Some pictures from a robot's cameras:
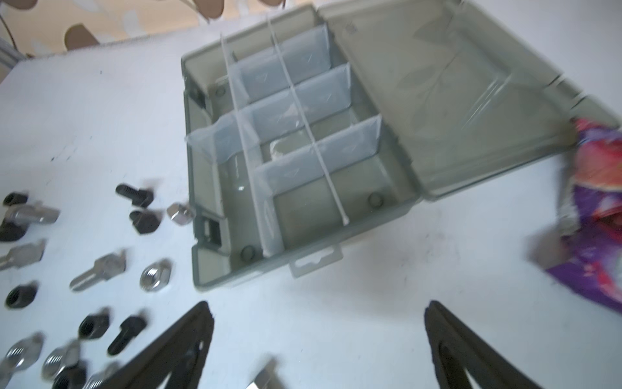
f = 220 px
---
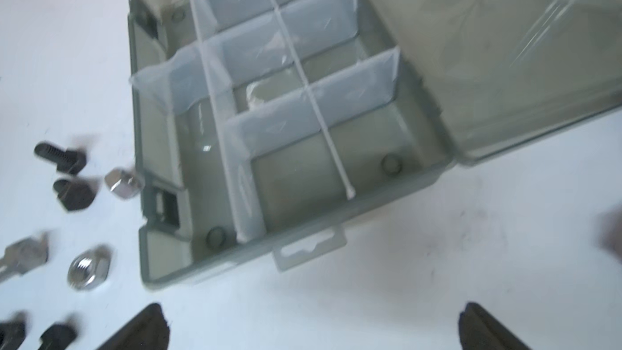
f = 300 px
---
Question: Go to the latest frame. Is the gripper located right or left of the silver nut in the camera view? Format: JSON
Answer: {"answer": "right"}

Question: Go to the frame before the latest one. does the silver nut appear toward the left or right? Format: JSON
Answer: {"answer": "left"}

